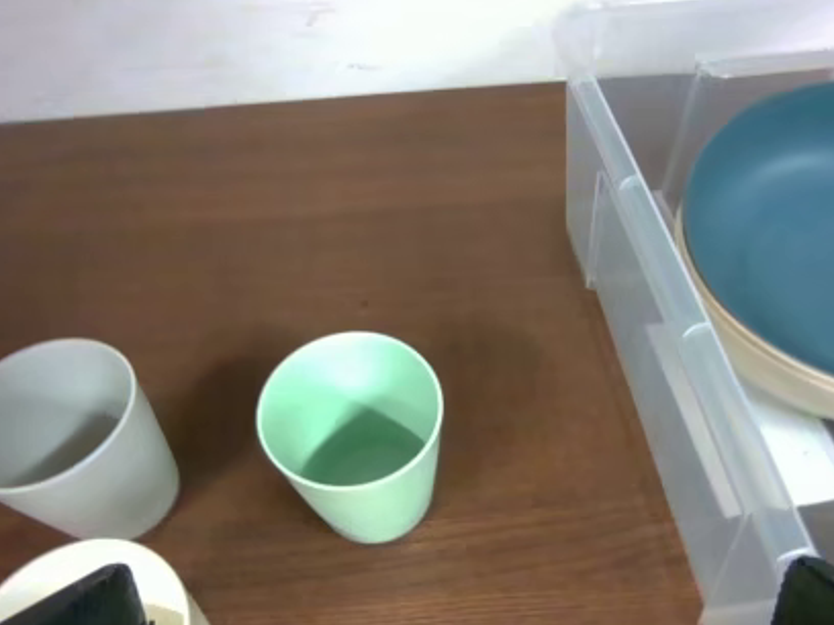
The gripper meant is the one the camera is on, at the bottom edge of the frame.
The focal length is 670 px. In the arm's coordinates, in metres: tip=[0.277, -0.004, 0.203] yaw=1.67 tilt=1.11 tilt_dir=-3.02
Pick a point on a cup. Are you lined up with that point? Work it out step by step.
Cup: at (350, 405)
Spot straight below the gripper: below the image
Error right in the image ≈ -0.064 m
Error up in the image ≈ 0.152 m
Image right, in the arm's axes = (cos(yaw), sin(yaw)) = (cos(1.67), sin(1.67)) = (-0.099, 0.995)
Image up, in the arm's axes = (-sin(yaw), cos(yaw)) = (-0.995, -0.099)
Move = error right × image right + error up × image up = -0.064 × (-0.099, 0.995) + 0.152 × (-0.995, -0.099) = (-0.145, -0.079) m
Goal = tip + move = (0.277, -0.004) + (-0.145, -0.079) = (0.132, -0.083) m
Distance to move = √((-0.145)² + (-0.079)²) = 0.165 m
Lined up (within 0.02 m)? 0.165 ≥ 0.02, so no
